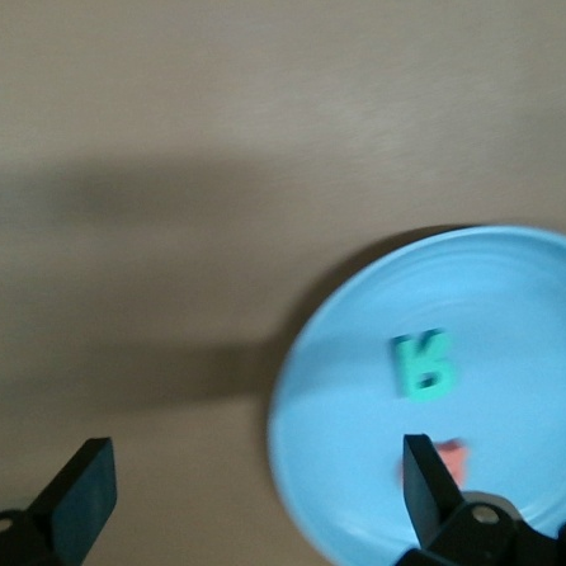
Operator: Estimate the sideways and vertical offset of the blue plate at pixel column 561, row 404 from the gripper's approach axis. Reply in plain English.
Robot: The gripper should go 15.4 cm right and 2.6 cm down.
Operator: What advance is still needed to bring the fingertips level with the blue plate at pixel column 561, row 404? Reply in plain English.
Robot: Around 9.0 cm to go.
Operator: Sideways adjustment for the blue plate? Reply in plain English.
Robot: Close to 15.4 cm right.
